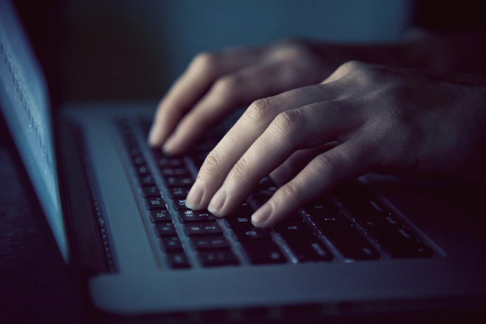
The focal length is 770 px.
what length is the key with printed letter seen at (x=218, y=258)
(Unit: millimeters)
Approximately 15 mm.
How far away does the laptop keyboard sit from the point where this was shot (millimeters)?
Approximately 323 mm.
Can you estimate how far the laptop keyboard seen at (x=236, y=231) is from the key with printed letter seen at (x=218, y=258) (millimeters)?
Approximately 25 mm.
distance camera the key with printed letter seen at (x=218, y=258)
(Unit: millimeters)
Approximately 301 mm.
